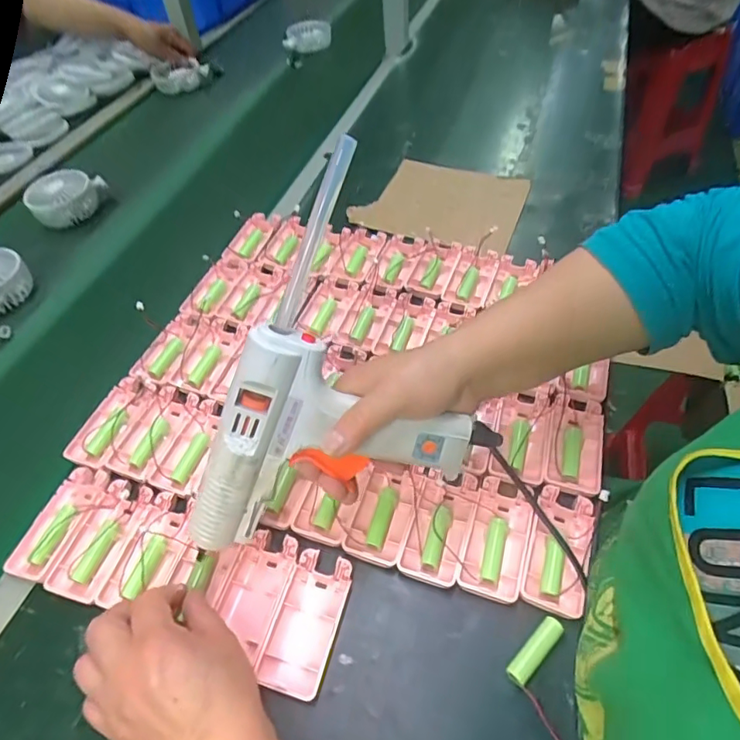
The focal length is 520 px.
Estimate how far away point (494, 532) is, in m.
0.401
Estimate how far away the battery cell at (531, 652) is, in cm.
36.1
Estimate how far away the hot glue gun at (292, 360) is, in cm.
36.0
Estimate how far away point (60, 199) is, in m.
0.739
